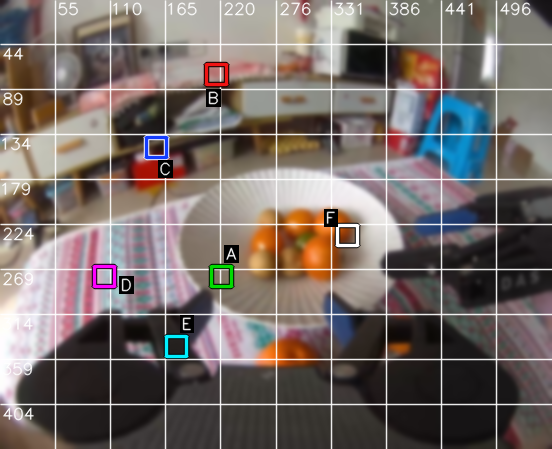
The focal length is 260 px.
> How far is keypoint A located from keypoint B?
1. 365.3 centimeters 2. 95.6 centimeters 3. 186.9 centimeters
2.
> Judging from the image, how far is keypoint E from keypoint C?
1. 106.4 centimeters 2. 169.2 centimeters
1.
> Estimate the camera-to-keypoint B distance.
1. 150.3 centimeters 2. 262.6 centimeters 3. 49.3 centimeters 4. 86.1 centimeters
4.
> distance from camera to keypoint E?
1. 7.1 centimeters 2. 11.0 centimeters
1.
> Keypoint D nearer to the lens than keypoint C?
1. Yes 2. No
1.
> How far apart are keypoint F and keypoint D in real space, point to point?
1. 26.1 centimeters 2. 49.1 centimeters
1.
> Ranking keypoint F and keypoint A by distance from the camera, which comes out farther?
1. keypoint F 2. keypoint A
1.
